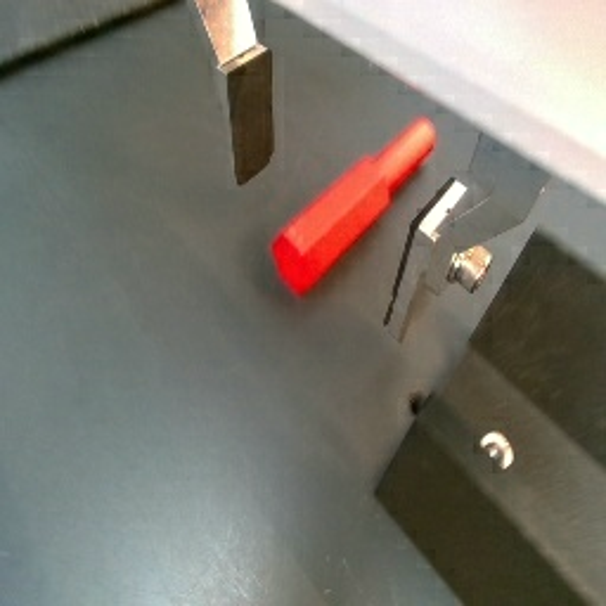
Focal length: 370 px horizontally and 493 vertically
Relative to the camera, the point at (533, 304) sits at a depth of 5.1 inches.
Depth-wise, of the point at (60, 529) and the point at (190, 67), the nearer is the point at (60, 529).
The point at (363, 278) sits 6.5 inches from the camera.
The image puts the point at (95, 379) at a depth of 5.4 inches.
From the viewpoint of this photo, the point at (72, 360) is 5.5 inches away.
